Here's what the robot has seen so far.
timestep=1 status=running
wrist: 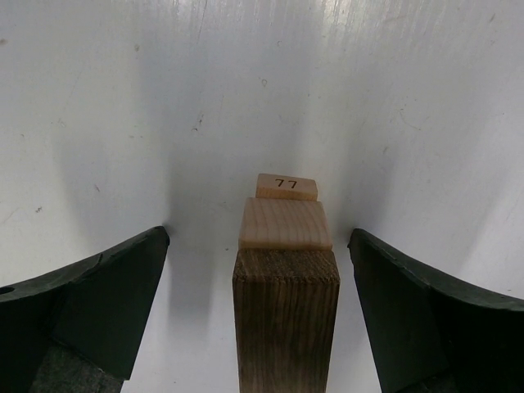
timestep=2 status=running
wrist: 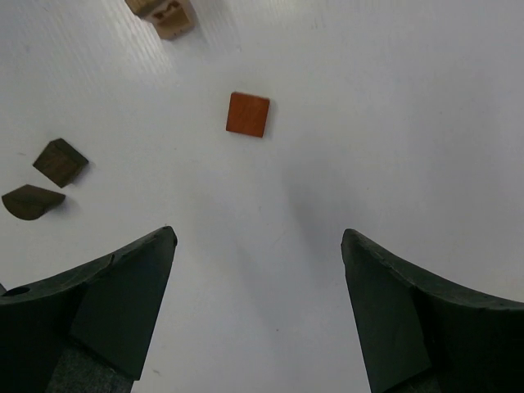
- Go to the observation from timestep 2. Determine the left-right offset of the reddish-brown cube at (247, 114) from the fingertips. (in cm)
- Left by 1.2 cm
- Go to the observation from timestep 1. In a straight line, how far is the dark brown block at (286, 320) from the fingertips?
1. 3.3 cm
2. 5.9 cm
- 2.
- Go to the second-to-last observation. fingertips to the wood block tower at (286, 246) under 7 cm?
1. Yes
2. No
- 1.
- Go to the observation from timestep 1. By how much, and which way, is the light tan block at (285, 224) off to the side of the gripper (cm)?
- Right by 1.1 cm
